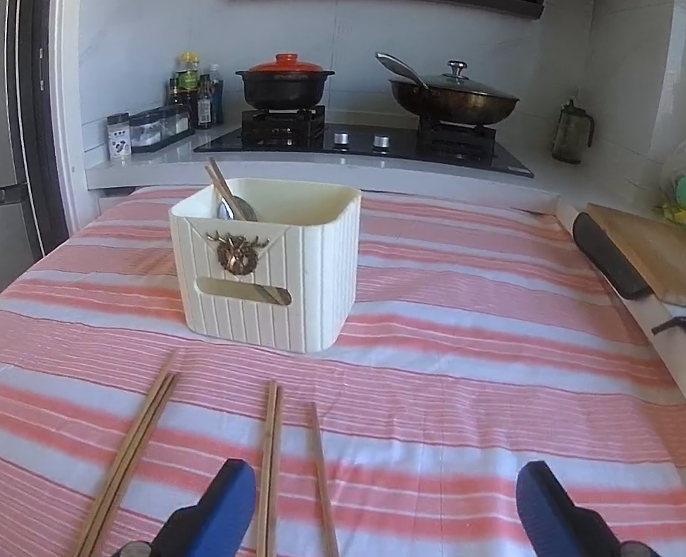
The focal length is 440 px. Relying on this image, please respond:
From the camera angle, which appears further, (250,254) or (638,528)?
(250,254)

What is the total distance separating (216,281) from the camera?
0.385 meters

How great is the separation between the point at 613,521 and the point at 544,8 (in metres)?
1.384

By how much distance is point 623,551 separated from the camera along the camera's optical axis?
0.191 ft

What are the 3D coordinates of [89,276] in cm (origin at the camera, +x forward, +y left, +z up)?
(51.7, 34.4, 1.5)

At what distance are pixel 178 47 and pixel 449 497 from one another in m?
1.416

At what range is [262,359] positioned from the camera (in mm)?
380

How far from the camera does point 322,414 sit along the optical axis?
327 mm

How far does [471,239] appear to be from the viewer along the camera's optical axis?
65.0 centimetres

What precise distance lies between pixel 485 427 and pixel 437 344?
109 millimetres

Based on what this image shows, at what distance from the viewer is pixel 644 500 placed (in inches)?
9.38

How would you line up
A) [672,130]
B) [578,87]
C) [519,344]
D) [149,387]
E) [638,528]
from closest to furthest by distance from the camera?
[638,528] < [149,387] < [519,344] < [672,130] < [578,87]

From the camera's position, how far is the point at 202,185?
85.1cm

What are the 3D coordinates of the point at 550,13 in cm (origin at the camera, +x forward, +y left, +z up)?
(105.5, -60.4, 85.8)

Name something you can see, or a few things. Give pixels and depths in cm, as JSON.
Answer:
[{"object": "wooden cutting board", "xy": [673, 260], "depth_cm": 47.3}]

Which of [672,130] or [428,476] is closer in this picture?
[428,476]

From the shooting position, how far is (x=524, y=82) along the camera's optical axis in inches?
46.20
